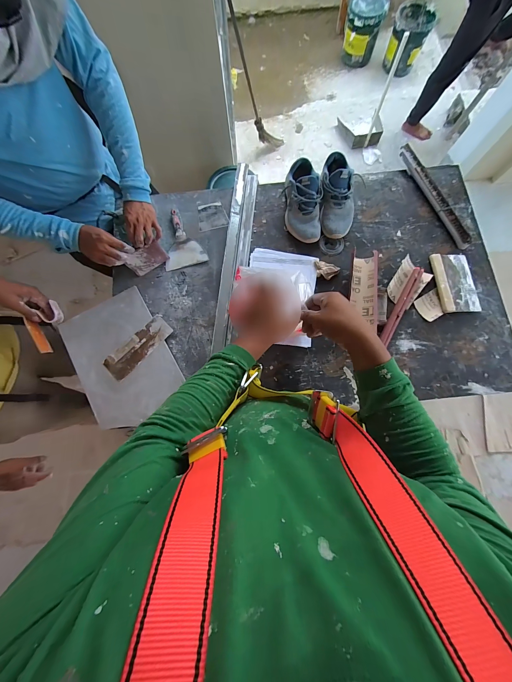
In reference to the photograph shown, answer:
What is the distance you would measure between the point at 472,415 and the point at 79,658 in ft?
6.02

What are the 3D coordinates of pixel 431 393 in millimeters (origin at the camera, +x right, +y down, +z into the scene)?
(497, 149, 707)

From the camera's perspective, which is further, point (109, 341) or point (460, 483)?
point (109, 341)

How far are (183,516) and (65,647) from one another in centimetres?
8.9

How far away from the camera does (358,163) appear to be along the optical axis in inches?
79.55

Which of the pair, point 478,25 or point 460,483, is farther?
point 478,25

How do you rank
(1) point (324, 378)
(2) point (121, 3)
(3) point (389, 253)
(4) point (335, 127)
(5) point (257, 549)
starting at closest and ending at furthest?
1. (5) point (257, 549)
2. (1) point (324, 378)
3. (3) point (389, 253)
4. (2) point (121, 3)
5. (4) point (335, 127)

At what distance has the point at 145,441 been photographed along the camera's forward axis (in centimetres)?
32.5

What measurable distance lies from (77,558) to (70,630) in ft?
0.18

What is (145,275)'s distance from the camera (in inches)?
31.80

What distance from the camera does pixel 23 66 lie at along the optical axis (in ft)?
1.55

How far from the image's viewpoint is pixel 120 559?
0.18 m

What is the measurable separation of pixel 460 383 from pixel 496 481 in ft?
3.71

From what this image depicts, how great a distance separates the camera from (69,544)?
0.676 ft

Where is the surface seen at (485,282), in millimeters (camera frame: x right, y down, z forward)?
(712, -180, 772)

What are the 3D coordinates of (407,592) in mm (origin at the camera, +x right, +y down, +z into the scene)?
(102, 170, 168)

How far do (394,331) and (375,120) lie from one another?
2.12m

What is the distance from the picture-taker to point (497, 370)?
71.5 centimetres

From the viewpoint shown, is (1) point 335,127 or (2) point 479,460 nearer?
(2) point 479,460

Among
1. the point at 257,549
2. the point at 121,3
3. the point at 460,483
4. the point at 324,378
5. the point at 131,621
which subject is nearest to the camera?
the point at 131,621

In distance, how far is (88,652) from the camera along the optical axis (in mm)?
140

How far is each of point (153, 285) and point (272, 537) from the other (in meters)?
0.77

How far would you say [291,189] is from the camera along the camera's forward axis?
2.520 feet
